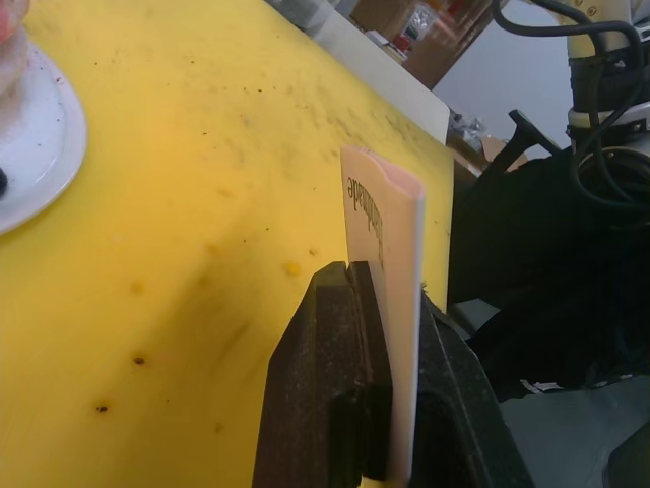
Q1. Tell me the distance from the viewpoint to the spot at pixel (202, 424). (in cm) Leave out the unit.
A1. 11.1

Q2. Report the point-to-point distance between the plate at pixel (40, 153) and the spot at pixel (591, 144). (in cm) Leave out the unit.
A2. 38.7

Q3. Along the viewing direction, how far away is the spot at pixel (475, 367)? (in cm) Leave out the unit.
A3. 6.6

Q4. Checking: how far is the spot at pixel (116, 282) from my camera right now? (in cm) Leave out the unit.
A4. 12.1

Q5. The matchbox at pixel (391, 219) or the spot at pixel (118, 405), which one's closer?
A5. matchbox at pixel (391, 219)

Q6. Which one is less deep in the scene, the spot at pixel (591, 144) or the plate at pixel (40, 153)?
A6. plate at pixel (40, 153)

Q7. How far does the spot at pixel (443, 253) lie from the point of view of this shot? (in cm) Leave out the unit.
A7. 25.8

